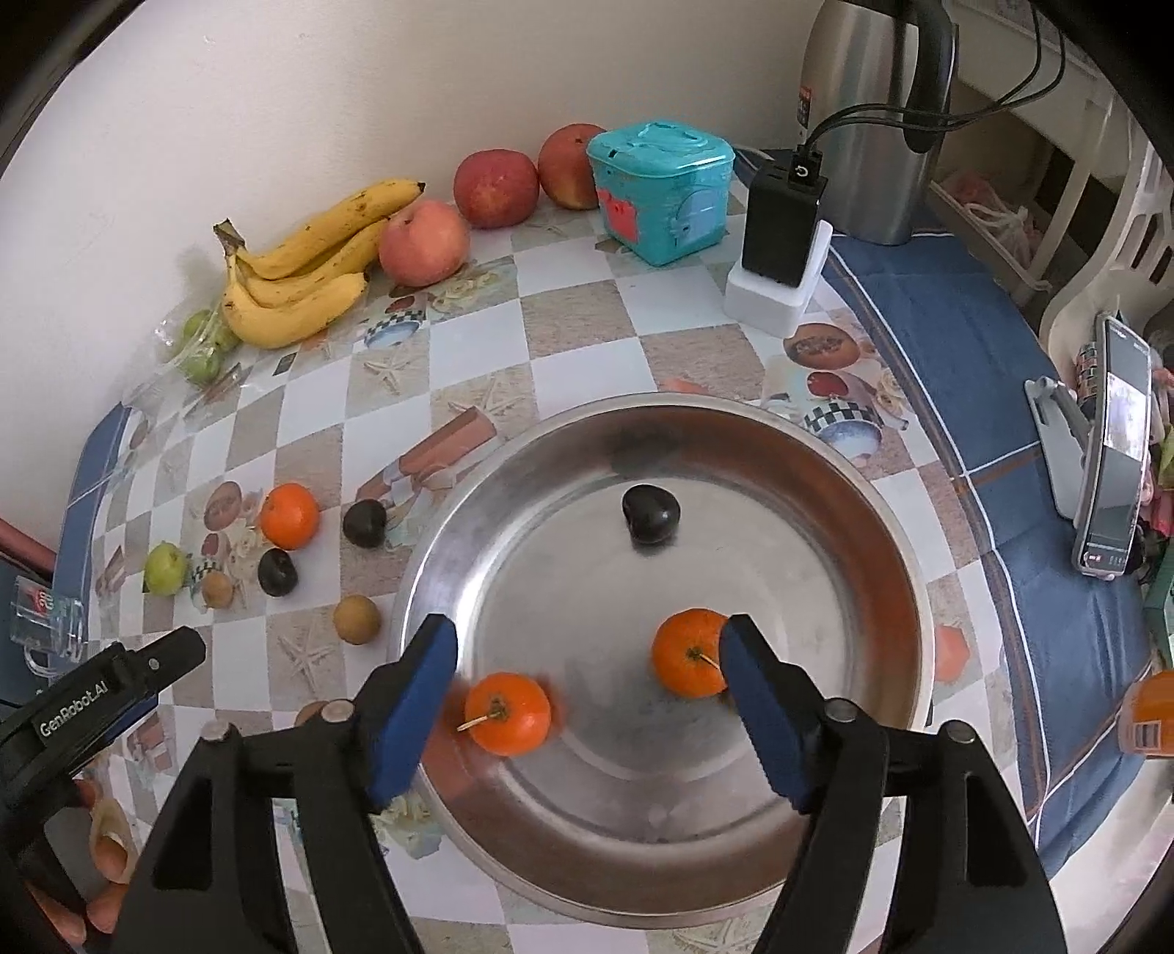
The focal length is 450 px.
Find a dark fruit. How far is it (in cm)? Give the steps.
Location: (650, 508)
Edges: (643, 484), (662, 542)
Apparent size = sqrt((662 - 643)^2 + (542 - 484)^2) = 61 px
Real size: about 2.8 cm
Depth = focal length * real size / apparent size = 450 * 2.8 / 61 = 20.7 cm
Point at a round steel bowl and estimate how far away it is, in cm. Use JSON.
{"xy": [646, 816], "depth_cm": 16.5}
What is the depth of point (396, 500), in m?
0.244
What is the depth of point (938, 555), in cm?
18.3
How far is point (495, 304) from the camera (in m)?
0.289
